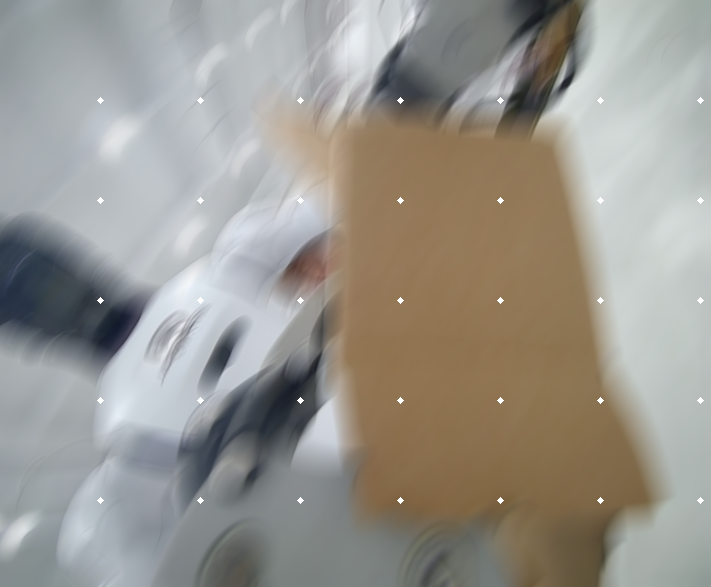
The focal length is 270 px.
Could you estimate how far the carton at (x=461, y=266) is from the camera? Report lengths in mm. 73
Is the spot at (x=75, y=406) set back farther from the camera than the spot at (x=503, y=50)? yes
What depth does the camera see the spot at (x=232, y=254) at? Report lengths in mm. 506
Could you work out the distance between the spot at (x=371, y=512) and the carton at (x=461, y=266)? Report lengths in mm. 61
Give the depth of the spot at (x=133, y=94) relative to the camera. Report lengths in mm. 3576
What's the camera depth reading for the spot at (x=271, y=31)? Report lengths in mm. 4719
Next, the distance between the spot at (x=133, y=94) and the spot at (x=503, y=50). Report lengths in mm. 5304
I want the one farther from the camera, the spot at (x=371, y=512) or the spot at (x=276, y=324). spot at (x=276, y=324)
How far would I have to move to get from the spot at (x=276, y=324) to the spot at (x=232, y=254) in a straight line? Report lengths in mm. 188
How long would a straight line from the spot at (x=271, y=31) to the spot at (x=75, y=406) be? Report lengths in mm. 6922
